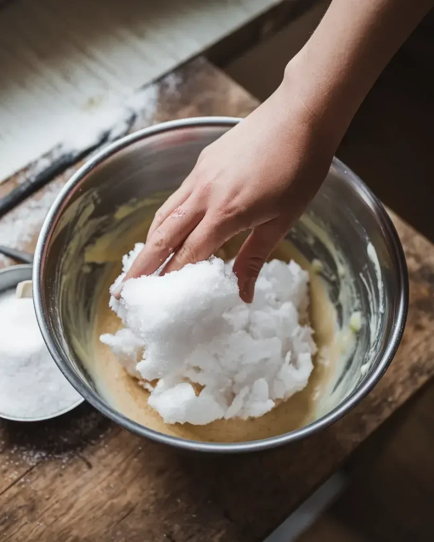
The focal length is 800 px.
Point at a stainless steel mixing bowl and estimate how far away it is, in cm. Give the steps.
Location: (163, 171)
Endpoints: (41, 231), (407, 296)
Apparent span = √((407 − 41)² + (296 − 231)²) = 372 px
True span ≈ 26.0 cm
Distance from the camera = focal length × true span ÷ apparent span = 800 × 26.0 ÷ 372 = 55.9 cm
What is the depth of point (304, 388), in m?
0.574
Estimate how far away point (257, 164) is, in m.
0.479
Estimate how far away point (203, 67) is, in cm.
68.1
